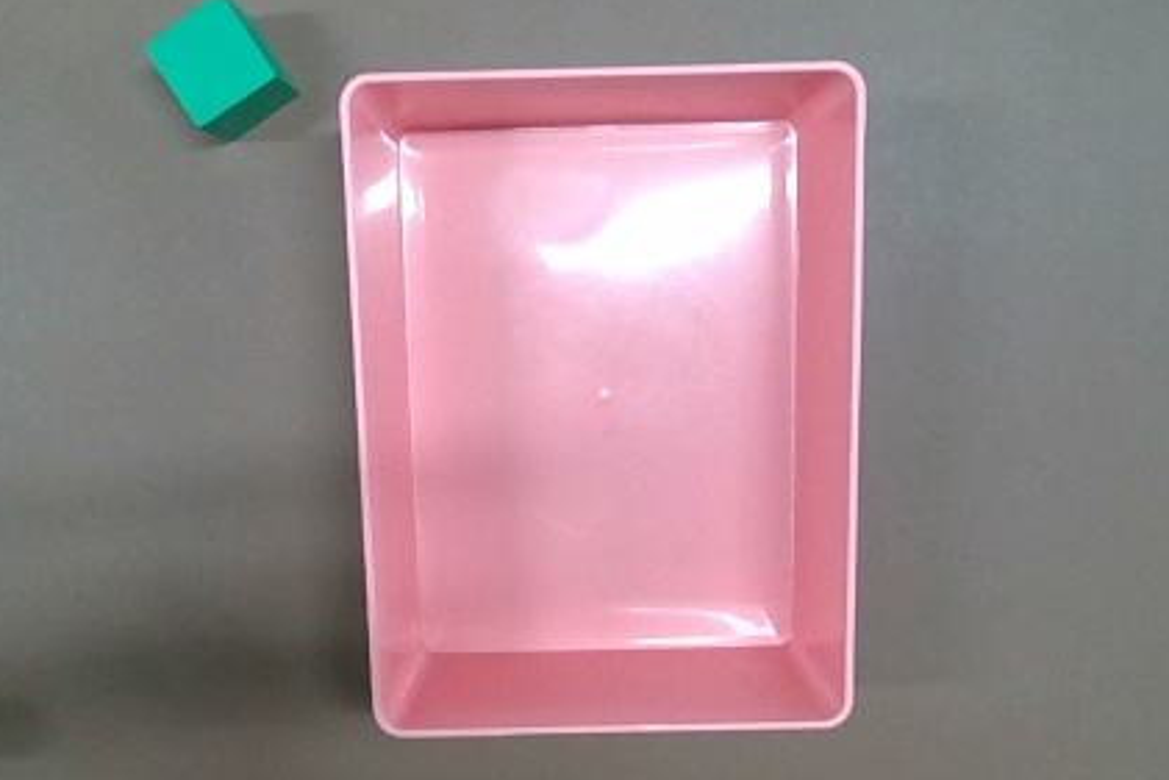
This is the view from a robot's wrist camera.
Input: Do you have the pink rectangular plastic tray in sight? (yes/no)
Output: yes
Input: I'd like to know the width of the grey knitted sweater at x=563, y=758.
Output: no grey knitted sweater in this image
